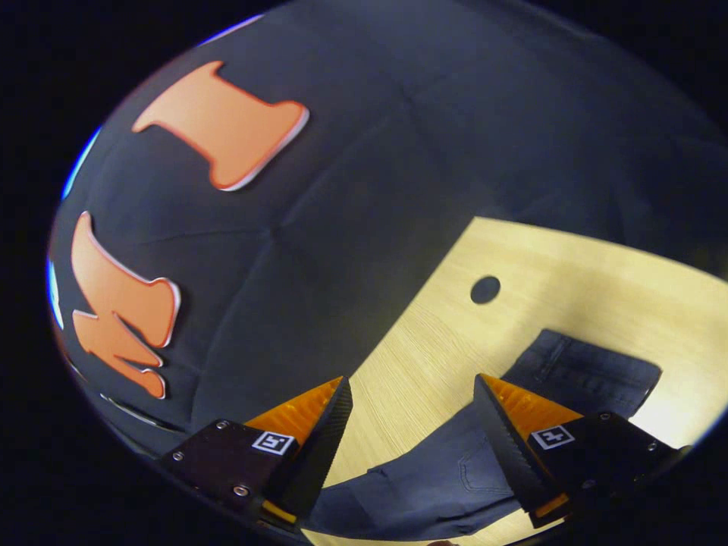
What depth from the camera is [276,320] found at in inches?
14.67

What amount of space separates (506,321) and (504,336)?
1.01 inches

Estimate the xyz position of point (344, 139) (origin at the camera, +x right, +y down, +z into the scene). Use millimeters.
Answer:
(-37, -222, 307)

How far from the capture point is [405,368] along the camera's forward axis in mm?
418

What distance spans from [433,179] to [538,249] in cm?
23.4

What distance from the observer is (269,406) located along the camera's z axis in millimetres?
425

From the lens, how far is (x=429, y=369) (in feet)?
1.214

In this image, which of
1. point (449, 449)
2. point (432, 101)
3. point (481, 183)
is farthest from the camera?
point (481, 183)

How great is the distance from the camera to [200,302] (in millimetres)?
309

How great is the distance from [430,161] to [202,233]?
39.0 centimetres

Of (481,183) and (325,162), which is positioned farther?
(481,183)

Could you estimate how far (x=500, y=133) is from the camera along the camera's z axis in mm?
352

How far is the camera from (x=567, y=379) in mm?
175

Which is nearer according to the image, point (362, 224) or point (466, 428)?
point (466, 428)

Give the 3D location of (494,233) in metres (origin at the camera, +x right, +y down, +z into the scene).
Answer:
(0.260, -0.094, 0.432)

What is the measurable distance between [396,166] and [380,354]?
0.421 metres

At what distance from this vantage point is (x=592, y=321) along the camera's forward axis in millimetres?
188

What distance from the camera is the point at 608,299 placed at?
17.9 cm

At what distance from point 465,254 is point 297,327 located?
36.0 centimetres

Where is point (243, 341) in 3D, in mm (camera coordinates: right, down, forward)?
(-209, 126, 360)

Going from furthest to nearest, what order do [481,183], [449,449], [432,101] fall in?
[481,183] → [432,101] → [449,449]

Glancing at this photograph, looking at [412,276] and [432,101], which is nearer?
[432,101]

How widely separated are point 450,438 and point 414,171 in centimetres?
48.0
